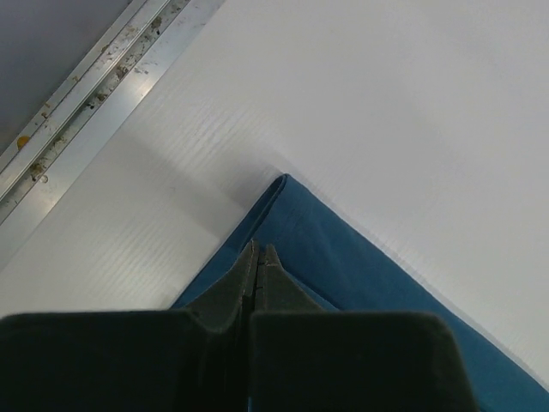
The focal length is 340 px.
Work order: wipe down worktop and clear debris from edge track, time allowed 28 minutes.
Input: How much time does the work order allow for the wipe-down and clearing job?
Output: The work order allows 28 minutes.
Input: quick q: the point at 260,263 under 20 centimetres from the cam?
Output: yes
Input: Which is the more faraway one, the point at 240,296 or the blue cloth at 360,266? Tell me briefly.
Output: The blue cloth at 360,266 sits farther back.
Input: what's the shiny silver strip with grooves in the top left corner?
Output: Metal track or rail, dirty in the groove
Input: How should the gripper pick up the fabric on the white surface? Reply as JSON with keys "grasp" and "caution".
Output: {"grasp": "pinch a folded edge or corner with light force", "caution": "it's soft and may slip or unfold, so lift slowly and don't press hard into the surface"}
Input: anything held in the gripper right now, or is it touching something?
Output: Can't tell for sure; fingertips are over the fabric
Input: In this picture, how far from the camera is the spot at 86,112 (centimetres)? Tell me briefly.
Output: The depth is 20.3 centimetres.
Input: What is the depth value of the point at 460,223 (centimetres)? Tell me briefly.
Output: I'd say 24.2 centimetres.
